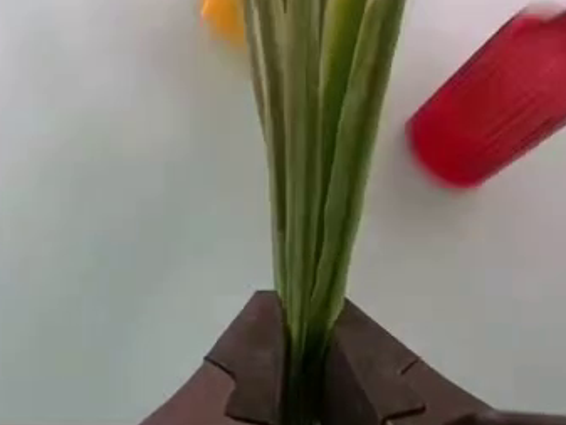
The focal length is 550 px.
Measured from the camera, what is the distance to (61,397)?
0.206 meters

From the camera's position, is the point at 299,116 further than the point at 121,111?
No

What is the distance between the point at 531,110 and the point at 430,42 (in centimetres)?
14.1

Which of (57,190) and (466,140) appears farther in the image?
(466,140)

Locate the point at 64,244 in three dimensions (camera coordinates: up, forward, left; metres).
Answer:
(-0.014, 0.231, 0.096)

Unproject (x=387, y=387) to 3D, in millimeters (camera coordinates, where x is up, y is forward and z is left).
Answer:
(-22, 68, -13)

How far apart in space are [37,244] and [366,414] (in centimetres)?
19.9

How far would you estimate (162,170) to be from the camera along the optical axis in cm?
26.5

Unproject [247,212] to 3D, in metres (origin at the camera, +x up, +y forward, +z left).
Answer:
(0.000, 0.274, 0.018)

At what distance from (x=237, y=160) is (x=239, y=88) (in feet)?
0.155

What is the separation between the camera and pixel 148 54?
0.292m

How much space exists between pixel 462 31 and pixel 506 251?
17.3 cm

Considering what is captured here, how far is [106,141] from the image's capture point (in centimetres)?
26.0

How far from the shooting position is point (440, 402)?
6.4 cm

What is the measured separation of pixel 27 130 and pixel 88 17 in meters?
0.079

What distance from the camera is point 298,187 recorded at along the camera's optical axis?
9.3 cm

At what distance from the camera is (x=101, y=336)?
221 mm

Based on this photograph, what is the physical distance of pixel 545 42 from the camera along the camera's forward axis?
256 mm

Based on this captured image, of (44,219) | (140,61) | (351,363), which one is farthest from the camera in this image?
(140,61)

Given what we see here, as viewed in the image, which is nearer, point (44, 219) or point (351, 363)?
point (351, 363)

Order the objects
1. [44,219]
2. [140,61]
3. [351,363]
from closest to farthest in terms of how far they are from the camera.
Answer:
[351,363] → [44,219] → [140,61]

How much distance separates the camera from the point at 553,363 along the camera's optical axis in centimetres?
30.8

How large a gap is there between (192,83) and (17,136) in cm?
9.6
